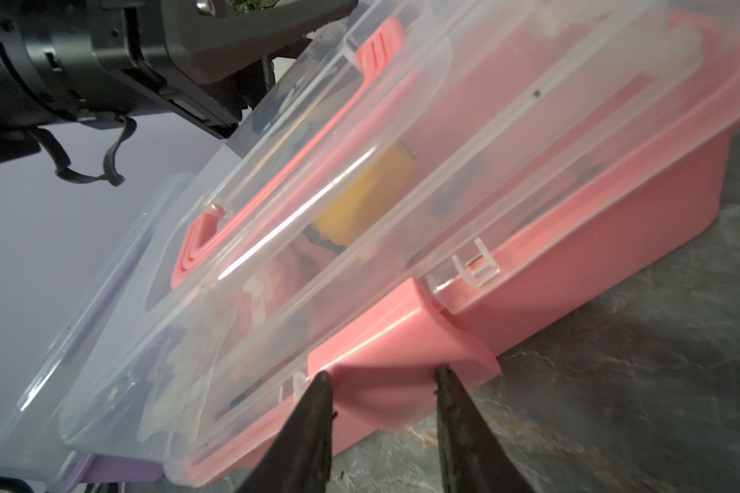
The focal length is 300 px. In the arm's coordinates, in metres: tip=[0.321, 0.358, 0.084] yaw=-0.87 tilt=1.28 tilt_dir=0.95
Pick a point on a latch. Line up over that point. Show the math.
Latch: at (392, 329)
Where the gripper would land: (382, 391)
Offset right in the picture ≈ 0.015 m
Offset up in the picture ≈ 0.010 m
Picture right, in the arm's axes = (cos(yaw), sin(yaw)) = (cos(-0.87), sin(-0.87)) = (0.645, -0.764)
Picture up, in the arm's axes = (-sin(yaw), cos(yaw)) = (0.764, 0.645)
Move = offset right × picture right + offset up × picture up = 0.015 × (0.645, -0.764) + 0.010 × (0.764, 0.645) = (0.017, -0.005) m
Target = tip + move = (0.321, 0.358) + (0.017, -0.005) = (0.338, 0.353) m
Length of the move = √(0.017² + (-0.005)²) = 0.018 m
Already lined up (within 0.02 m)? 0.018 < 0.02, so yes
